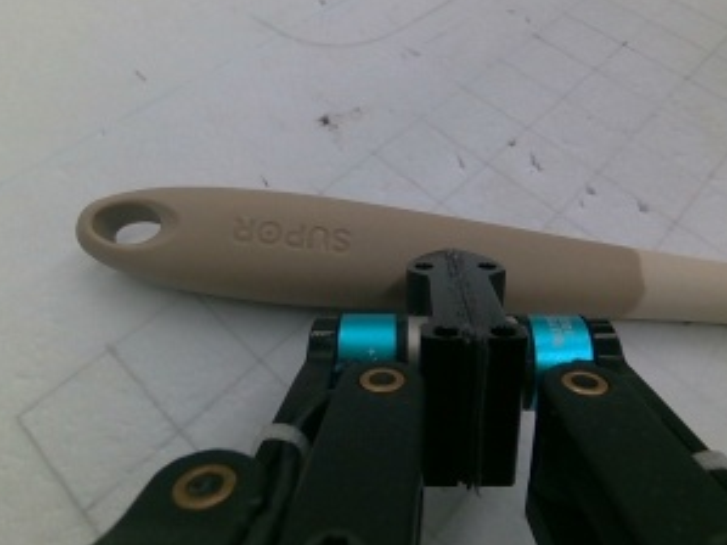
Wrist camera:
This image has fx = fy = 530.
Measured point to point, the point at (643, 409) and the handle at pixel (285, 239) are seventy-three millimetres apart.
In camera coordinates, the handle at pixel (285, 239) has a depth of one hundred nine millimetres.
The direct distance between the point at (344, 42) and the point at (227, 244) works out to ninety-three millimetres.
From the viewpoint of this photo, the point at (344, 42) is one hundred sixty-eight millimetres away.
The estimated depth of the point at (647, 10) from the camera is one hundred eighty-four millimetres.
